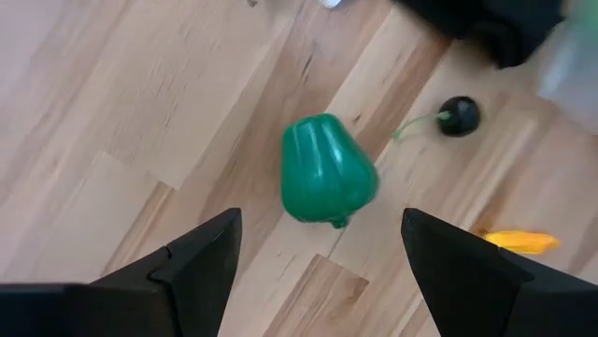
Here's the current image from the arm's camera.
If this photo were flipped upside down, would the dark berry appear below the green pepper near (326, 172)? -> yes
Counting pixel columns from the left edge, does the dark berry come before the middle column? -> no
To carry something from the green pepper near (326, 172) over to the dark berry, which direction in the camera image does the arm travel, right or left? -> right
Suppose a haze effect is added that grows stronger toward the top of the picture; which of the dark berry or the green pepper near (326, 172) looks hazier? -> the dark berry
